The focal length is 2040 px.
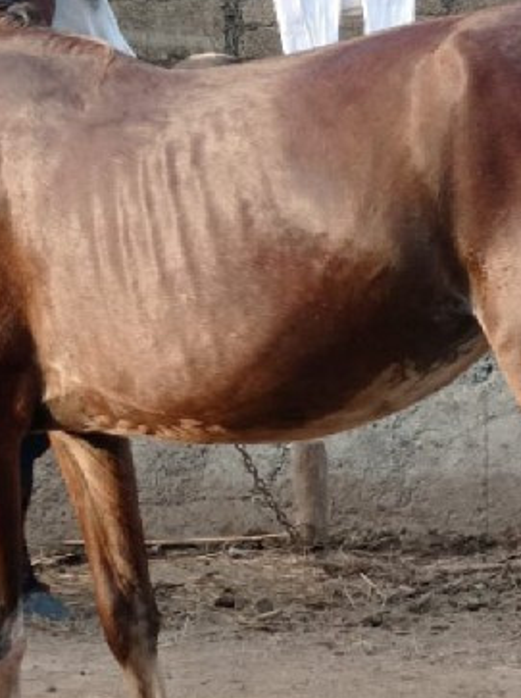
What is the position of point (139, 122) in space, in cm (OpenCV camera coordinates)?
(-24, -45, 409)

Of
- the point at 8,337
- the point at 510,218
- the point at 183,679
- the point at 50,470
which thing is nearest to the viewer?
the point at 510,218

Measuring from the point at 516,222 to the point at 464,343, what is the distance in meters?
0.34

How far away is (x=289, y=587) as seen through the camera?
24.5ft

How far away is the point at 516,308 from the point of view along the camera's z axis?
138 inches

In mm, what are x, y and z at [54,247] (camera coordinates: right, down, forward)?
(-410, -203, 4084)

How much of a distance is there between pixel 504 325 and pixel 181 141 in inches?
32.0

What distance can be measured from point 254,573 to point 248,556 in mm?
259

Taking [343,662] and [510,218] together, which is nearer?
[510,218]

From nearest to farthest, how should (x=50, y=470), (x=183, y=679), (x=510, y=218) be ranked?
(x=510, y=218) < (x=183, y=679) < (x=50, y=470)

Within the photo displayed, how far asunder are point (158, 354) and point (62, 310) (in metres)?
0.26

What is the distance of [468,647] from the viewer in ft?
22.0

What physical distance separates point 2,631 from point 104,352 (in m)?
0.72

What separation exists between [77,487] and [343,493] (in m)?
3.59

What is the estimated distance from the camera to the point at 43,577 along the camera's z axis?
7642mm

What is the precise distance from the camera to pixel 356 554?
793 centimetres

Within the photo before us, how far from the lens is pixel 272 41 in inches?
329

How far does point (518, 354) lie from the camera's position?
351 cm

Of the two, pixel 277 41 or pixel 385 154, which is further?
pixel 277 41

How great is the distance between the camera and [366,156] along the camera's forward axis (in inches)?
145

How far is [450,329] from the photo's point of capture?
374 centimetres

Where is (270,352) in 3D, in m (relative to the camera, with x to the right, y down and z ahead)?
(0.02, 0.01, 3.80)

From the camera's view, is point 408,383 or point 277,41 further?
point 277,41
